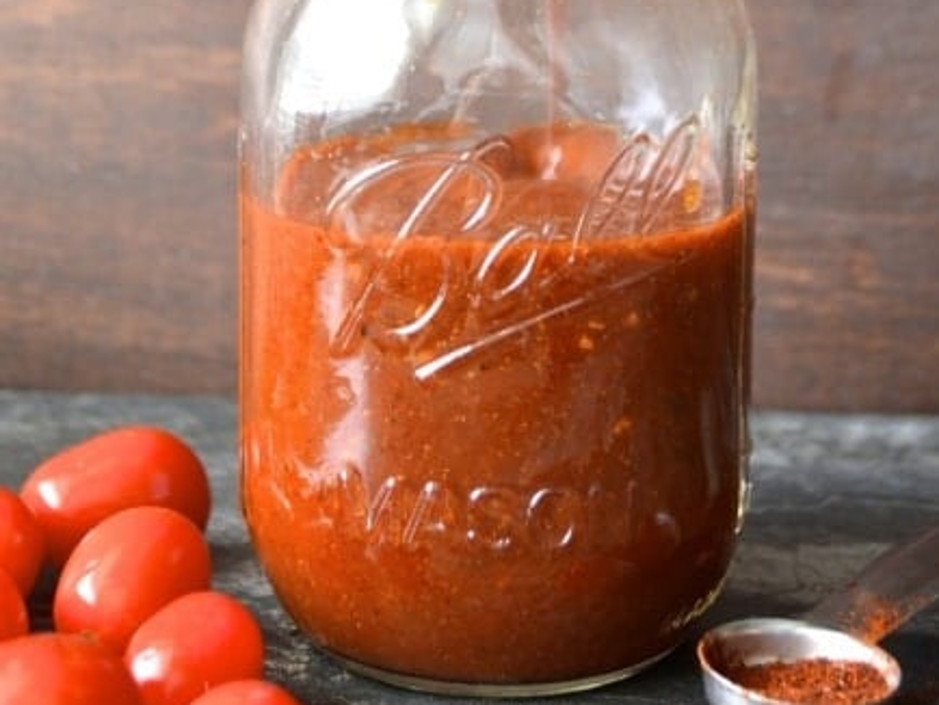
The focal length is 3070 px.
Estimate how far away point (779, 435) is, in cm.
58.8
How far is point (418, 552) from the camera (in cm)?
45.2
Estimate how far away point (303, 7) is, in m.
0.471
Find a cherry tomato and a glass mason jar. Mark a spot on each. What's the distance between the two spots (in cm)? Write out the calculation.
Cherry tomato: at (113, 483), depth ~ 50.3 cm
Glass mason jar: at (500, 225), depth ~ 44.9 cm
Difference across the image ~ 7.8 cm
Depth difference = 50.3 - 44.9 = 5.4 cm
Total distance = sqrt(difference across the image**2 + depth difference**2) = sqrt(7.8**2 + 5.4**2) = 9.5 cm
